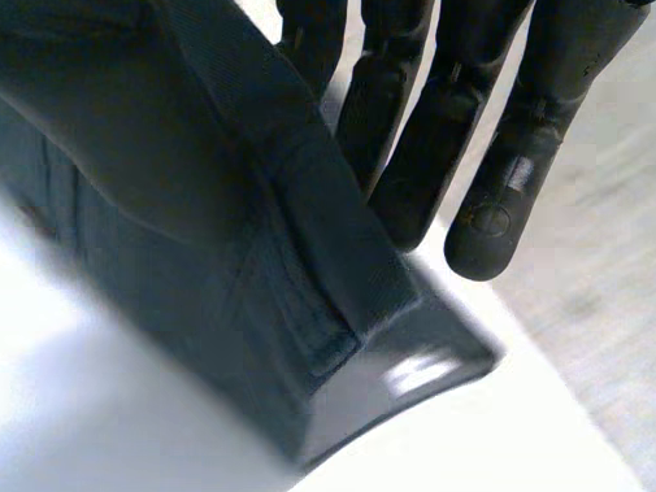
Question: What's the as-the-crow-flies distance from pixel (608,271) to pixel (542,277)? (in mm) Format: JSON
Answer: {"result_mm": 62}

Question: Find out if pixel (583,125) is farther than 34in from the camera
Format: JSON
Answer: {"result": false}

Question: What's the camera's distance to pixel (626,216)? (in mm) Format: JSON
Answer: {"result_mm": 494}

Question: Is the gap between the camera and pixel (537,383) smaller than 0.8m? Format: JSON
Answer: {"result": true}

